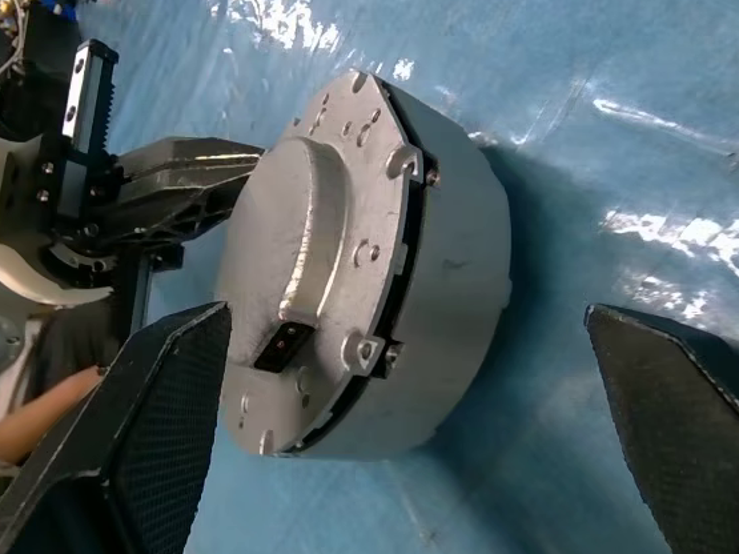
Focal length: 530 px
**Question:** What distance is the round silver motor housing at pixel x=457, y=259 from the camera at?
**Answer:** 99 millimetres

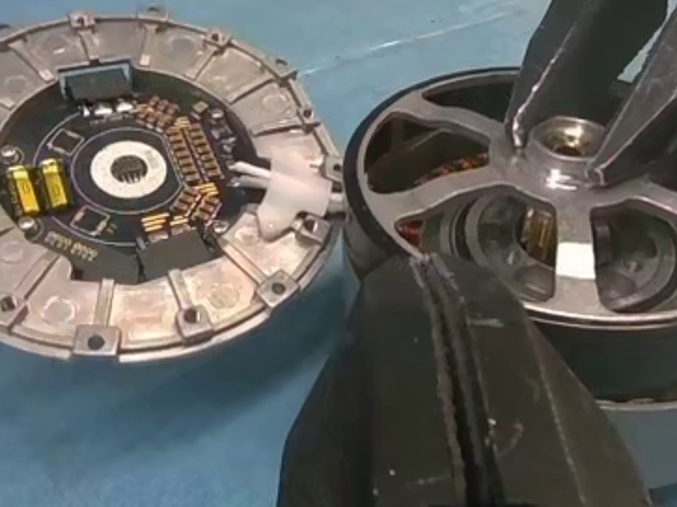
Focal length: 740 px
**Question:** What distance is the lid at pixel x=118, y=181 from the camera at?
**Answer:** 154 millimetres

